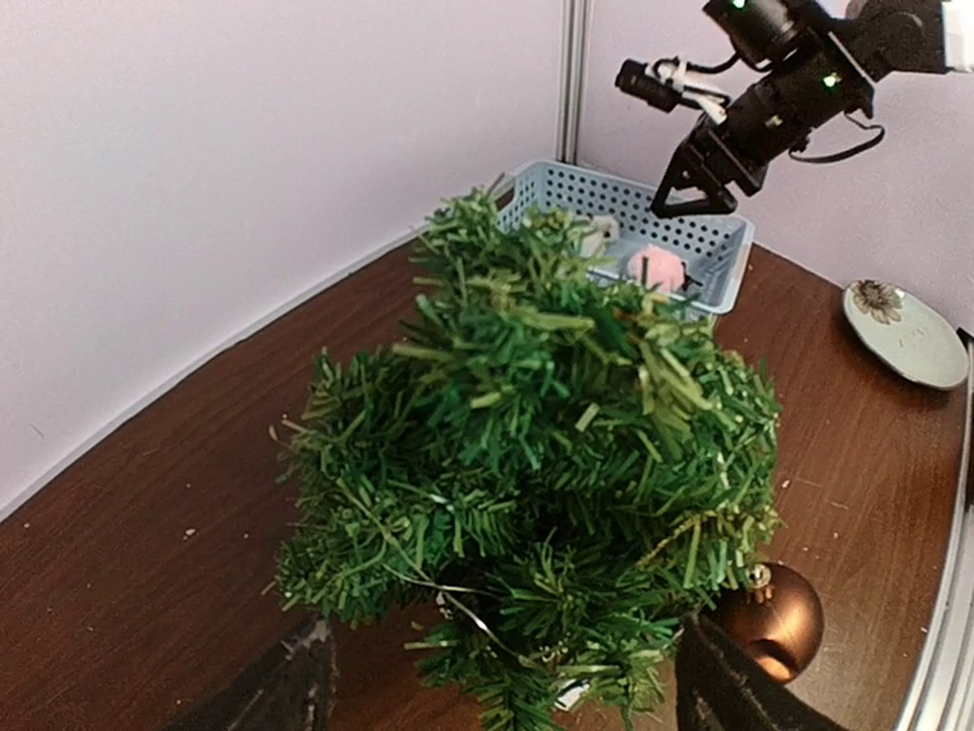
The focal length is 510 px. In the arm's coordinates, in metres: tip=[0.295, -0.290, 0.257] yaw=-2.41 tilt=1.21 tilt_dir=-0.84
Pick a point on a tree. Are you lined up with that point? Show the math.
Tree: pixel (502, 687)
Spot straight below the gripper: (506, 711)
Offset right in the image ≈ -0.001 m
Offset up in the image ≈ 0.008 m
Image right, in the arm's axes = (cos(yaw), sin(yaw)) = (cos(-2.41), sin(-2.41)) = (-0.744, -0.668)
Image up, in the arm's axes = (-sin(yaw), cos(yaw)) = (0.668, -0.744)
Move = offset right × image right + offset up × image up = -0.001 × (-0.744, -0.668) + 0.008 × (0.668, -0.744) = (0.006, -0.005) m
Target = tip + move = (0.295, -0.290) + (0.006, -0.005) = (0.301, -0.295) m
Length of the move = √(0.006² + (-0.005)²) = 0.008 m
Lined up (within 0.02 m)? 0.008 < 0.02, so yes
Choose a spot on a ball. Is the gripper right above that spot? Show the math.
Ball: pixel (769, 617)
Spot straight below the gripper: (506, 711)
Offset right in the image ≈ 0.088 m
Offset up in the image ≈ 0.018 m
Image right, in the arm's axes = (cos(yaw), sin(yaw)) = (cos(-2.41), sin(-2.41)) = (-0.744, -0.668)
Image up, in the arm's axes = (-sin(yaw), cos(yaw)) = (0.668, -0.744)
Move = offset right × image right + offset up × image up = 0.088 × (-0.744, -0.668) + 0.018 × (0.668, -0.744) = (-0.053, -0.072) m
Target = tip + move = (0.295, -0.290) + (-0.053, -0.072) = (0.242, -0.362) m
Length of the move = √((-0.053)² + (-0.072)²) = 0.089 m
Lined up (within 0.02 m)? 0.089 ≥ 0.02, so no
